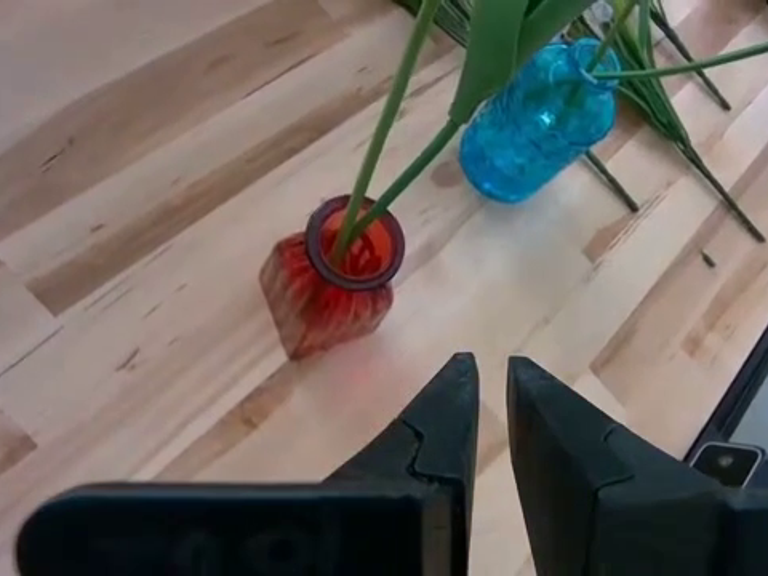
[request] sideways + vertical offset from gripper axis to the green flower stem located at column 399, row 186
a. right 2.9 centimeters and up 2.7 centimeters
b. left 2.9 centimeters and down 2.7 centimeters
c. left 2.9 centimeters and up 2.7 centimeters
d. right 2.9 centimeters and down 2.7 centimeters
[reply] c
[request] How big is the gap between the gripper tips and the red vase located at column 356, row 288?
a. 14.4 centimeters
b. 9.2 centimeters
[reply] b
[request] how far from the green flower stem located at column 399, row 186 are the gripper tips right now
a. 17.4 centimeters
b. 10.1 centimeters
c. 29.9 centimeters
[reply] b
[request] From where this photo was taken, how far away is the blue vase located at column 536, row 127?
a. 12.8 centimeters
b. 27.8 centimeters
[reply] b
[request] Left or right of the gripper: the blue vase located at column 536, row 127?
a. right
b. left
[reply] a
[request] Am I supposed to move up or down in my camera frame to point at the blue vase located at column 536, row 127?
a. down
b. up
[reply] b
